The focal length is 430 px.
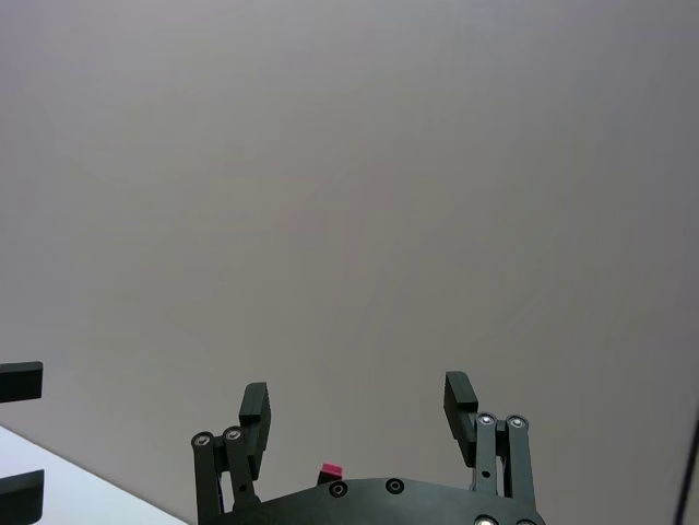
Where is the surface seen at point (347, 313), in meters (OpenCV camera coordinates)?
(0.001, 0.039, 0.333)

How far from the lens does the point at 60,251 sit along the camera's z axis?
44.6cm

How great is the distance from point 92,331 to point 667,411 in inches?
19.05

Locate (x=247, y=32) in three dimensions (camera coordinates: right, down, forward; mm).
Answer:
(-86, -199, 369)

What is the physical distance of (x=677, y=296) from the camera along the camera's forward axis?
0.819 ft

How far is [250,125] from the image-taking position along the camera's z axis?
37.0 centimetres

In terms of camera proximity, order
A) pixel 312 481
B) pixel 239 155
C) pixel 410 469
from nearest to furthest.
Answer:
pixel 410 469 < pixel 312 481 < pixel 239 155

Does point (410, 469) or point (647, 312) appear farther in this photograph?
point (410, 469)

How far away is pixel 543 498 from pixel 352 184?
252 millimetres

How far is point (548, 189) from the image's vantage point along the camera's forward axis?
0.918 feet

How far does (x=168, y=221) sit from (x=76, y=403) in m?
0.218

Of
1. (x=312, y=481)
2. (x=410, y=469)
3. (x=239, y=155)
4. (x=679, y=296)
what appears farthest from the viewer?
(x=239, y=155)

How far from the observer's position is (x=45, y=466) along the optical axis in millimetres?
419

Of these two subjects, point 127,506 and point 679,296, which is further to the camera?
point 127,506

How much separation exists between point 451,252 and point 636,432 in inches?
6.11

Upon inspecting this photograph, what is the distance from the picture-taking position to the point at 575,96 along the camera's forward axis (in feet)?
0.905

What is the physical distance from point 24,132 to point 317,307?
39.3 cm

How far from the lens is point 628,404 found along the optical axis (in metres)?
0.257

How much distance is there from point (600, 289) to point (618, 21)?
168 millimetres

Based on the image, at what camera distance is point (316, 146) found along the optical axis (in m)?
0.348

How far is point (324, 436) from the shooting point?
13.23 inches

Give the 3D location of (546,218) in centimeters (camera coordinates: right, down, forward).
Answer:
(13.1, -2.9, 28.0)

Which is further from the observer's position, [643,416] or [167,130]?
[167,130]
